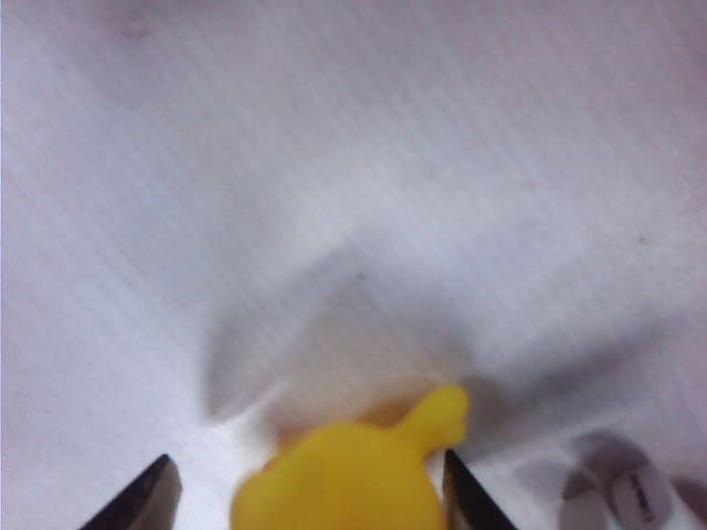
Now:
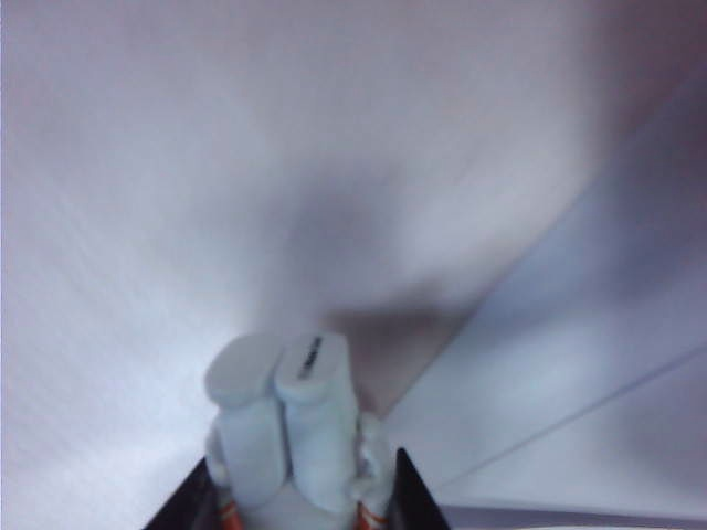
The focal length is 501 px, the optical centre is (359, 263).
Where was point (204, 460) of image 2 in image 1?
on the gripper
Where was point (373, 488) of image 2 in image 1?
out of view
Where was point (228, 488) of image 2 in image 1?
moved
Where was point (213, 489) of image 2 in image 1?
on the gripper
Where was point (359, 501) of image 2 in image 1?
out of view
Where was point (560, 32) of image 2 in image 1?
out of view
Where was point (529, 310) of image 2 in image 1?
out of view
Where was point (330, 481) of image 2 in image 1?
out of view
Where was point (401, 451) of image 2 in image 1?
on the gripper
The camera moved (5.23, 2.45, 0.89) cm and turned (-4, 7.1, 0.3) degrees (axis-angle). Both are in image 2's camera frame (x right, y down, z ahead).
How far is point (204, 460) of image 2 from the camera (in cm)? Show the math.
Same point in image 1: it moves with the camera, so can't triangulate
Depth ≈ 8.9 cm
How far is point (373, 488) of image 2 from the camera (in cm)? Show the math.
Same point in image 1: out of view, so can't triangulate
Depth ≈ 8.5 cm
